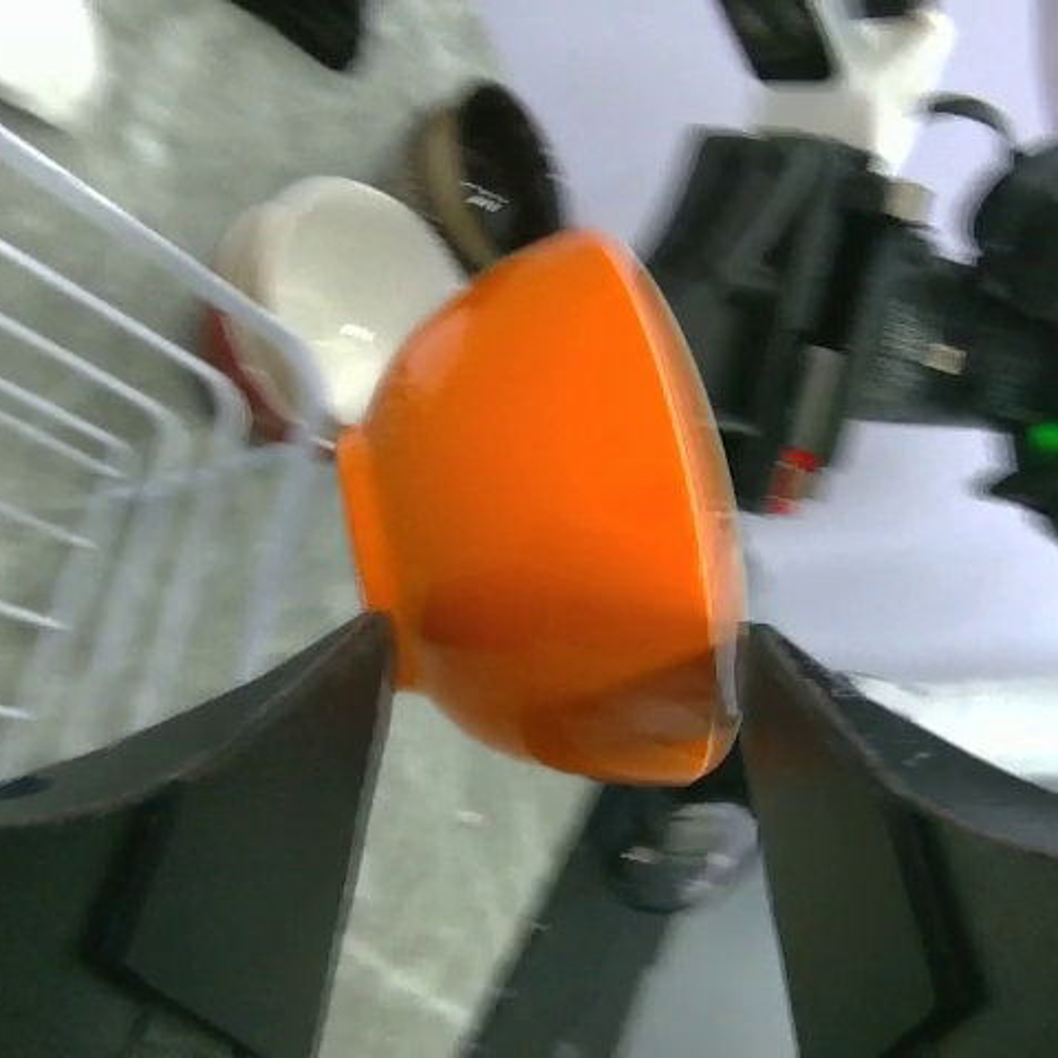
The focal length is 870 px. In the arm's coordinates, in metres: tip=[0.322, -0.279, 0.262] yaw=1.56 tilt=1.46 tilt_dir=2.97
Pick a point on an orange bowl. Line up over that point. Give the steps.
Orange bowl: pixel (541, 497)
Spot straight below the gripper: (564, 637)
Error right in the picture ≈ -0.021 m
Error up in the picture ≈ 0.013 m
Picture right, in the arm's axes = (cos(yaw), sin(yaw)) = (cos(1.56), sin(1.56)) = (0.011, 1.000)
Picture up, in the arm's axes = (-sin(yaw), cos(yaw)) = (-1.000, 0.011)
Move = error right × picture right + error up × picture up = -0.021 × (0.011, 1.000) + 0.013 × (-1.000, 0.011) = (-0.013, -0.021) m
New position = tip + move = (0.322, -0.279) + (-0.013, -0.021) = (0.309, -0.300) m
Distance to move = √((-0.013)² + (-0.021)²) = 0.025 m
Lined up to begin with (within 0.02 m)? 0.025 ≥ 0.02, so no
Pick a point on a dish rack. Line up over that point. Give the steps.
Dish rack: pixel (69, 494)
Spot straight below the gripper: (564, 637)
Error right in the picture ≈ 0.004 m
Error up in the picture ≈ 0.109 m
Picture right, in the arm's axes = (cos(yaw), sin(yaw)) = (cos(1.56), sin(1.56)) = (0.011, 1.000)
Picture up, in the arm's axes = (-sin(yaw), cos(yaw)) = (-1.000, 0.011)
Move = error right × picture right + error up × picture up = 0.004 × (0.011, 1.000) + 0.109 × (-1.000, 0.011) = (-0.109, 0.005) m
New position = tip + move = (0.322, -0.279) + (-0.109, 0.005) = (0.213, -0.274) m
Distance to move = √((-0.109)² + 0.005²) = 0.109 m
Lined up to begin with (within 0.02 m)? 0.109 ≥ 0.02, so no
